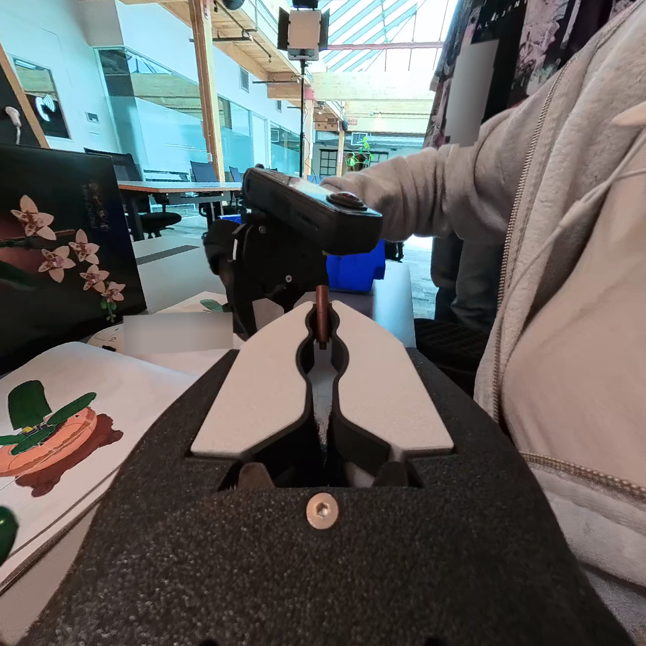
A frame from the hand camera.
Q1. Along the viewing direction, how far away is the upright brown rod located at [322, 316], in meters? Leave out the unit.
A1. 0.121

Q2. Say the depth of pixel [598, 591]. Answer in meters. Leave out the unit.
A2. 0.131

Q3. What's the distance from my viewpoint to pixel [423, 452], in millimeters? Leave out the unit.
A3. 63

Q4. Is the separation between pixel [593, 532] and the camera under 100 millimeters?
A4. No.

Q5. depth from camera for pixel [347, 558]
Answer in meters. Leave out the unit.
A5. 0.044

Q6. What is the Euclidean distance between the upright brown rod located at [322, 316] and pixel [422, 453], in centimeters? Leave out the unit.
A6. 7.1

